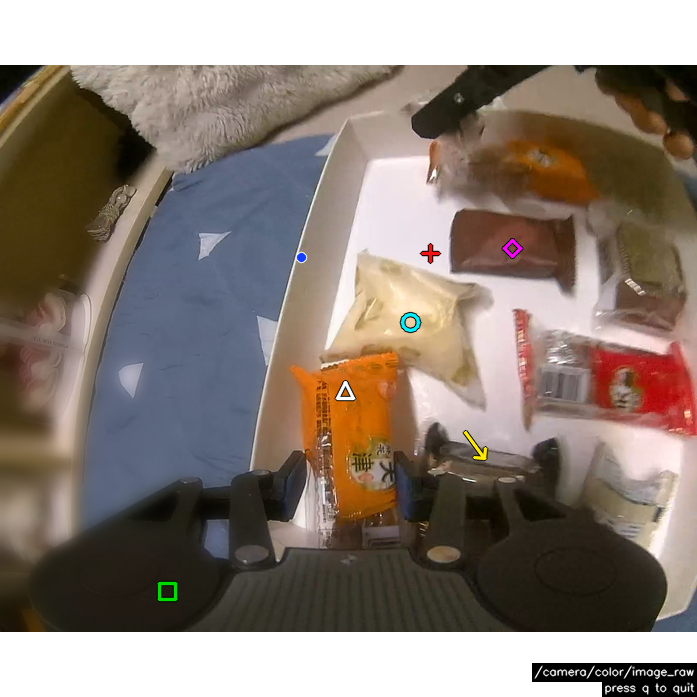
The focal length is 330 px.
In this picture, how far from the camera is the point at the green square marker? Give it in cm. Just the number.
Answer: 4.3
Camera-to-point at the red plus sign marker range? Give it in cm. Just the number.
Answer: 20.7
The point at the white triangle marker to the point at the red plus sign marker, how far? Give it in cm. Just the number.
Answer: 12.6
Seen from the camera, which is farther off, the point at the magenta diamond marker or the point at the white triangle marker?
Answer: point at the magenta diamond marker
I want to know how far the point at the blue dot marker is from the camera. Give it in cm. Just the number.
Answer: 18.7
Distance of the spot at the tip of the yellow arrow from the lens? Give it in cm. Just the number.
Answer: 15.0
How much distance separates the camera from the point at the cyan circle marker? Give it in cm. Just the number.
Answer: 16.8
